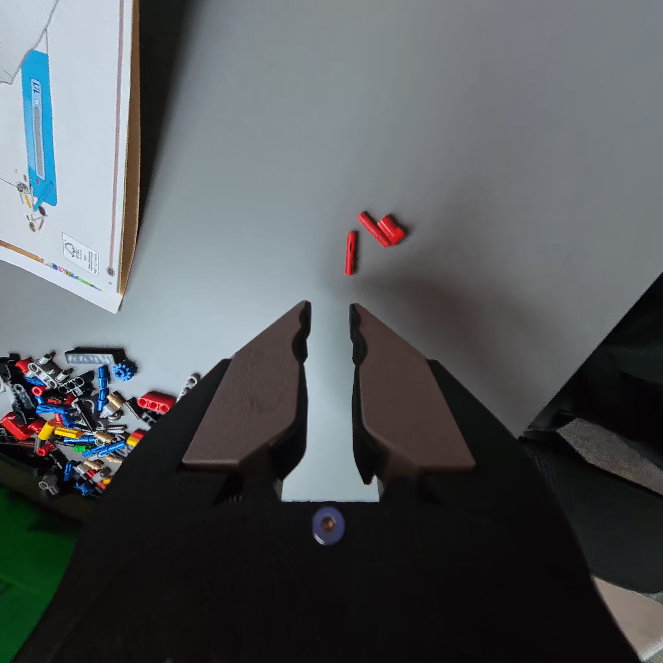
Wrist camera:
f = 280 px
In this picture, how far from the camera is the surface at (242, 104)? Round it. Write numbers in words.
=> fifteen centimetres
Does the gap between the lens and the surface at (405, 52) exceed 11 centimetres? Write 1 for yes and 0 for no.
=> 1
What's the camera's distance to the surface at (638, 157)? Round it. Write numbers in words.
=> fourteen centimetres
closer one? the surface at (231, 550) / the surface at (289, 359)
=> the surface at (231, 550)
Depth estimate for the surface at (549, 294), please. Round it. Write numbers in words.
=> sixteen centimetres
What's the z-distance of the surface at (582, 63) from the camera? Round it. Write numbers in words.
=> thirteen centimetres
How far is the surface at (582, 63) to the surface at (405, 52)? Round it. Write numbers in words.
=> eight centimetres
